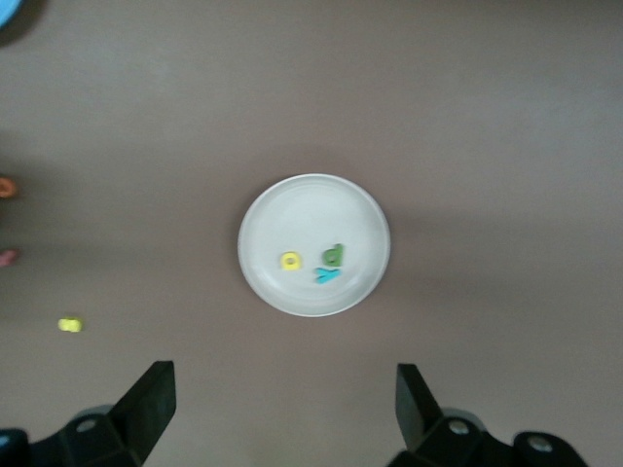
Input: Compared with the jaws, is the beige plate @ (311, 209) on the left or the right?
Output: right
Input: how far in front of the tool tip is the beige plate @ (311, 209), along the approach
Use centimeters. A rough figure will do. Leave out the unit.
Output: 35
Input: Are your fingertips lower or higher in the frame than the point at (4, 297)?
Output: lower
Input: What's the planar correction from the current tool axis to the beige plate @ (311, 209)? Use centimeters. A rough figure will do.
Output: 1 to the right, 5 up
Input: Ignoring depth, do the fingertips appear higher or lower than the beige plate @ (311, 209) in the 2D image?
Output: lower
